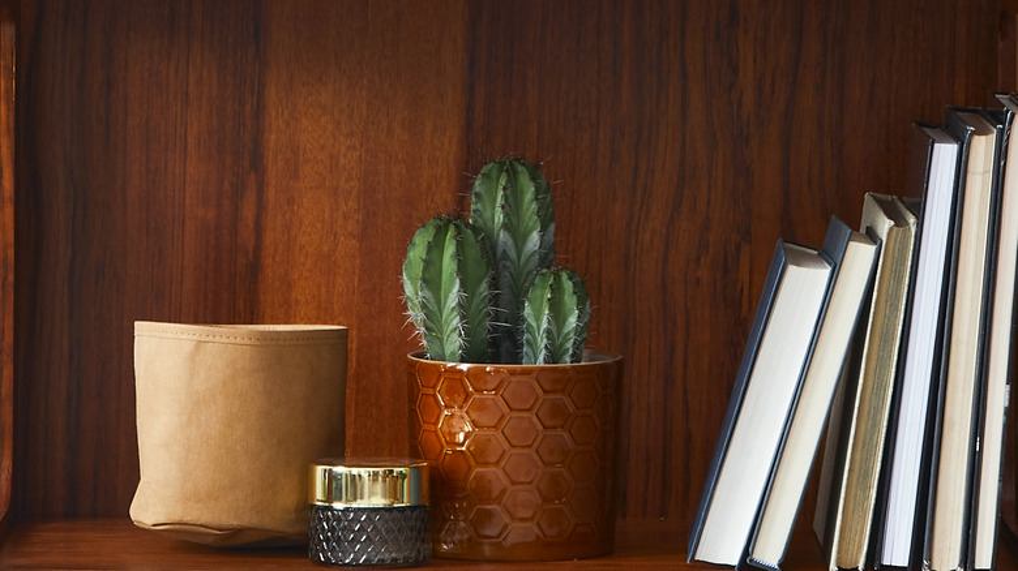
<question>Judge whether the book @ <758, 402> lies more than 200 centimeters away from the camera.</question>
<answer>No</answer>
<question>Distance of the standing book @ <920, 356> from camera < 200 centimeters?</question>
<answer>Yes</answer>
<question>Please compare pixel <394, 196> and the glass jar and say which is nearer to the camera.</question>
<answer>It looks like the glass jar is nearer.</answer>
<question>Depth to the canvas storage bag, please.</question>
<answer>Estimated at 103.5 centimeters.</answer>
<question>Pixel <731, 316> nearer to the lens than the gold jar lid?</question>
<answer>No</answer>
